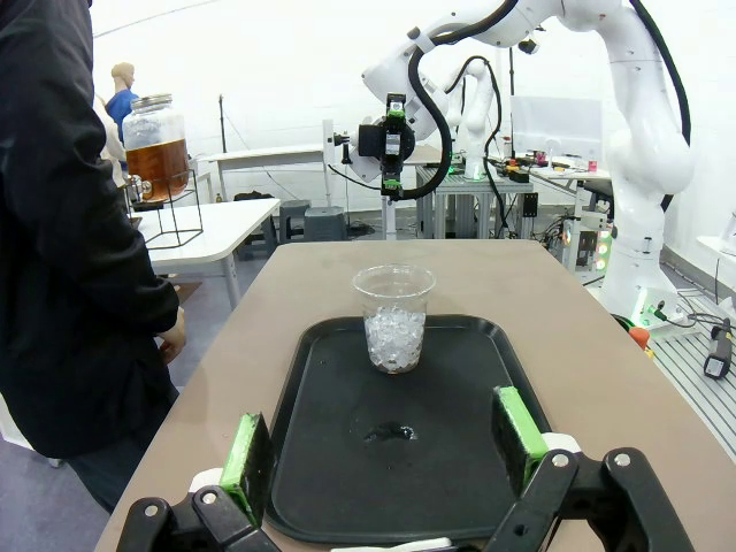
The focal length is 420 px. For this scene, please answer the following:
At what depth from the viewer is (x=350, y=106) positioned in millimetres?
3695

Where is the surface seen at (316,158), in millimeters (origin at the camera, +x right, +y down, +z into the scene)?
(-444, -1064, 3424)

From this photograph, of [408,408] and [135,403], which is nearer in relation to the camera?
[408,408]

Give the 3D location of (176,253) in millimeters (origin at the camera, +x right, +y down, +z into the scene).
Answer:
(-442, -68, 887)

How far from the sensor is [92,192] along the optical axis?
366mm

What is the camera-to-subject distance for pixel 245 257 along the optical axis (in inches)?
130.69

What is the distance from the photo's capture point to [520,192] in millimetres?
2331

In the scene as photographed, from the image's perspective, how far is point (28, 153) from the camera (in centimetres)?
29.1

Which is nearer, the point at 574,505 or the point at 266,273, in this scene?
the point at 574,505

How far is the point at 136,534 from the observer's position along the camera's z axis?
0.078m

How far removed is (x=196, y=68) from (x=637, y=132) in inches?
166.64

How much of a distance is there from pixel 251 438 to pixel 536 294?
2.015 ft

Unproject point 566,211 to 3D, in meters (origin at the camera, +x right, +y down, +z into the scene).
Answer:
(1.360, -0.497, 2.627)

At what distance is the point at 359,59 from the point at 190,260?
336.5 centimetres

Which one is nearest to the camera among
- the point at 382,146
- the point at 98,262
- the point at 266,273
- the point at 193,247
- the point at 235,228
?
the point at 98,262

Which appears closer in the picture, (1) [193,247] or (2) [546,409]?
(2) [546,409]

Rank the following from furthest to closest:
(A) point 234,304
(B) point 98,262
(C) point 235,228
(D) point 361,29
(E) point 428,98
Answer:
1. (D) point 361,29
2. (A) point 234,304
3. (C) point 235,228
4. (E) point 428,98
5. (B) point 98,262

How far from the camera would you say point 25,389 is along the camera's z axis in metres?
0.379

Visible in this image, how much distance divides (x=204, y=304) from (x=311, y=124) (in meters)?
2.052

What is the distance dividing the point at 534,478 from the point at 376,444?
30.7cm

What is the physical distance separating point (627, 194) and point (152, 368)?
89.0 centimetres

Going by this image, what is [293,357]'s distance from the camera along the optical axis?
19.11 inches

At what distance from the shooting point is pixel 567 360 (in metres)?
0.479
